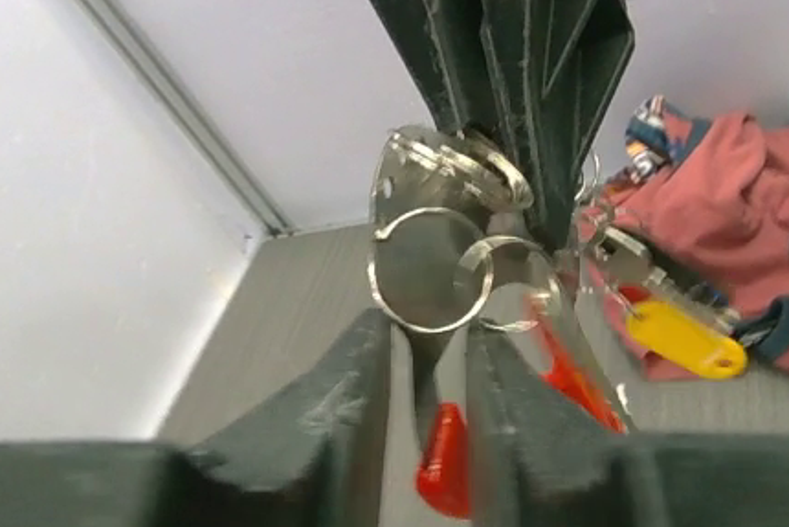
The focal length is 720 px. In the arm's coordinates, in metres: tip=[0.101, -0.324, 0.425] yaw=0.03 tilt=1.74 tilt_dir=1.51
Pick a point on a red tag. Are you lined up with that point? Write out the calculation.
Red tag: pixel (441, 482)
Spot straight below the gripper: (424, 327)
Error right in the picture ≈ -0.004 m
Error up in the picture ≈ -0.026 m
Picture right, in the arm's axes = (cos(yaw), sin(yaw)) = (cos(0.03), sin(0.03)) = (1.000, 0.030)
Picture up, in the arm's axes = (-sin(yaw), cos(yaw)) = (-0.030, 1.000)
Move = error right · picture right + error up · picture up = -0.004 · (1.000, 0.030) + (-0.026) · (-0.030, 1.000) = (-0.003, -0.026) m
Target = tip + move = (0.101, -0.324) + (-0.003, -0.026) = (0.098, -0.350) m
Distance to move = √((-0.003)² + (-0.026)²) = 0.026 m
Lined up (within 0.02 m)? 0.026 ≥ 0.02, so no
